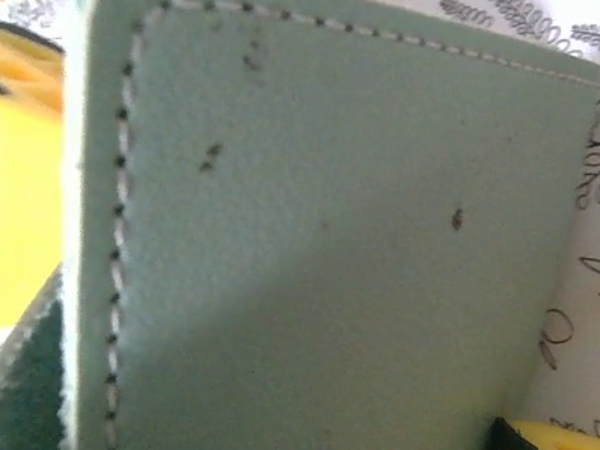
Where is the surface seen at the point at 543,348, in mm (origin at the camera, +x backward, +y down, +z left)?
(-96, 20, -40)

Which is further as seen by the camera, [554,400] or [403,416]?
[554,400]

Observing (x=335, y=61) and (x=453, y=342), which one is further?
(x=453, y=342)

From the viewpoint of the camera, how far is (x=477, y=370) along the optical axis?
3.24 inches

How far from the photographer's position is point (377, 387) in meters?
0.067

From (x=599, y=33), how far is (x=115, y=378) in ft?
0.278

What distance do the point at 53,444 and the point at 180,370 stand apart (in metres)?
0.014

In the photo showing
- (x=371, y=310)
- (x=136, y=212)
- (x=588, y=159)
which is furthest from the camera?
(x=588, y=159)

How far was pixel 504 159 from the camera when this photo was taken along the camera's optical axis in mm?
73

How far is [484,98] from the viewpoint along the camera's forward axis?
6.7 centimetres

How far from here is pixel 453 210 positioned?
6.8 centimetres

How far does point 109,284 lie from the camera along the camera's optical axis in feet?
0.140

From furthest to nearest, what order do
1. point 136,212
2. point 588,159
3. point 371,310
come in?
point 588,159
point 371,310
point 136,212

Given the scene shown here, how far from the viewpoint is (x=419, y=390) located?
73 millimetres

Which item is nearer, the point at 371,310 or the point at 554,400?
the point at 371,310

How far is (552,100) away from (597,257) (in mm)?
27

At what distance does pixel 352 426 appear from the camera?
0.066 metres

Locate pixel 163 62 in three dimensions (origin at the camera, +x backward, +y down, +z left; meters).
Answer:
(-0.042, -0.011, 0.010)

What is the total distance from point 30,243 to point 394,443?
5.6cm

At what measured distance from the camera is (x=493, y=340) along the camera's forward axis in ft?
0.274

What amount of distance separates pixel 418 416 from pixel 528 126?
4.0 cm

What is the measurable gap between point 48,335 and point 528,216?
0.062 metres

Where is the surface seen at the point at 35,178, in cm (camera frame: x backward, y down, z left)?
(-8.2, -0.6, 3.6)
